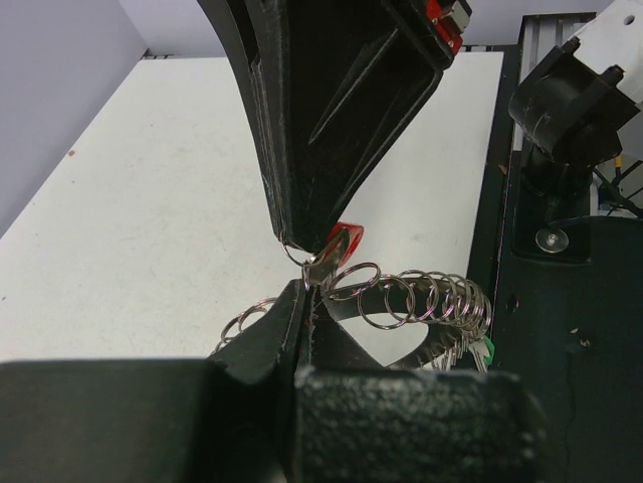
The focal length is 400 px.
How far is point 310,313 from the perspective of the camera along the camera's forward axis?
0.359 ft

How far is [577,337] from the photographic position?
356 millimetres

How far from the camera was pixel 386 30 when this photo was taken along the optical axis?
12.7 cm

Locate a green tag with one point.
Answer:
(490, 348)

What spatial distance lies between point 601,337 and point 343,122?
350 millimetres

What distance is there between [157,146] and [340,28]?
23.79 inches

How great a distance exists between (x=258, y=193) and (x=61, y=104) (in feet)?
1.47

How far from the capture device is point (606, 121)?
319 millimetres

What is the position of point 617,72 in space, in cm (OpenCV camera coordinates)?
(22.5, -13.0, 29.5)

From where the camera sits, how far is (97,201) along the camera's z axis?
2.025 ft

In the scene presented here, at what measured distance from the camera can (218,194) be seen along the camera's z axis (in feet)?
1.83

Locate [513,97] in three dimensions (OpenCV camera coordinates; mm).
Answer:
(182, -139, 366)

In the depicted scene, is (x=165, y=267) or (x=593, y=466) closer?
(x=593, y=466)

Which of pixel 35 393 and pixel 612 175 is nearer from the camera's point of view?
pixel 35 393

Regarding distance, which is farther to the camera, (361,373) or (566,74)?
(566,74)

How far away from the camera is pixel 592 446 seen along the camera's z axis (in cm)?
31.3

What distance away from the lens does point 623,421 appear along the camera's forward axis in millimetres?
317

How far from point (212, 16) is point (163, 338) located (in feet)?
1.30
